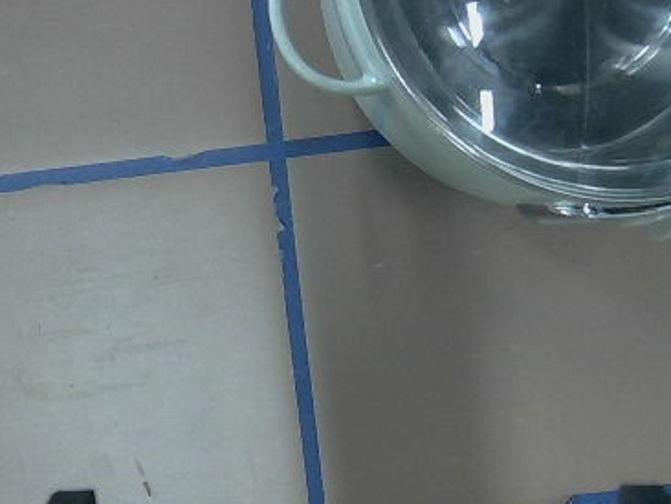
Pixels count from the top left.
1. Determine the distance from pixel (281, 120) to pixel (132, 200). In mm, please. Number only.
96
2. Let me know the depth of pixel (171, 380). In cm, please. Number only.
48.9
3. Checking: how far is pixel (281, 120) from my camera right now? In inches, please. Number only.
19.2
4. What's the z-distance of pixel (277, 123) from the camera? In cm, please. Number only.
48.9
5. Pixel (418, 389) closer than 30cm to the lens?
No
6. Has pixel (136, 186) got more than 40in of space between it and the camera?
No
